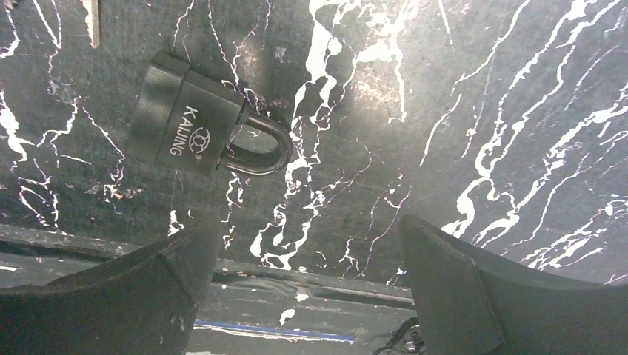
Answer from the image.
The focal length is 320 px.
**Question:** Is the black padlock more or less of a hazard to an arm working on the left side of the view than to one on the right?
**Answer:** more

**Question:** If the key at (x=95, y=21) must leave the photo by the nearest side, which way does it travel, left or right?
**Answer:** left

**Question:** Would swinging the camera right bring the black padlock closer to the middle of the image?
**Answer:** no

